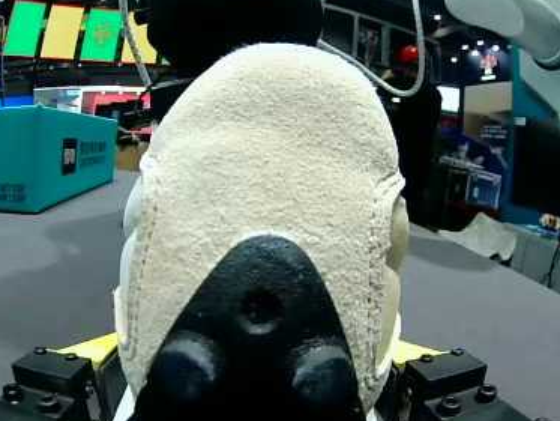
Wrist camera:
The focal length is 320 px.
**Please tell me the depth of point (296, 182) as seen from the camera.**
6.3 centimeters, roughly.

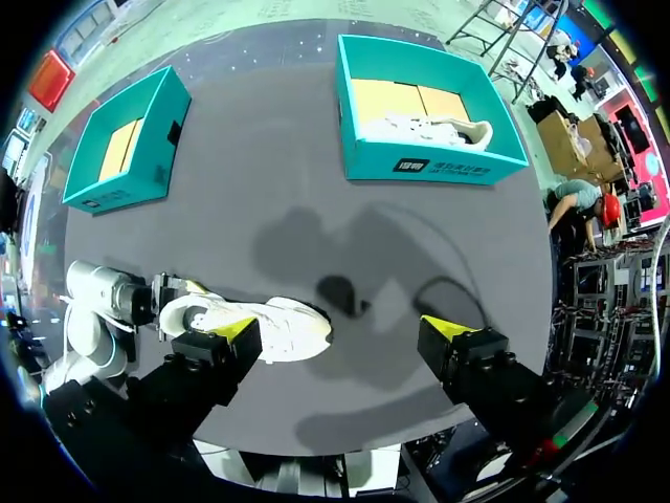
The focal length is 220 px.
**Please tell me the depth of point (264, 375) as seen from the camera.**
35.2 centimeters, roughly.

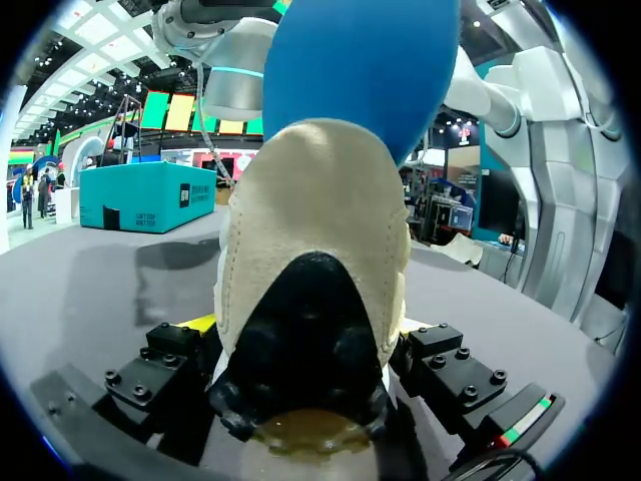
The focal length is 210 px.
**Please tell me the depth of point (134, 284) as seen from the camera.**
15.5 centimeters, roughly.

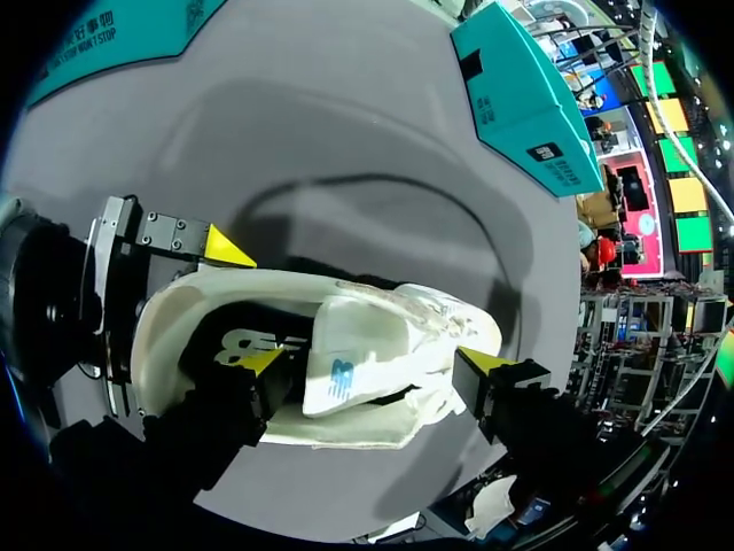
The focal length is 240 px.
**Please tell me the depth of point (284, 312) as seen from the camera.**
14.1 centimeters, roughly.

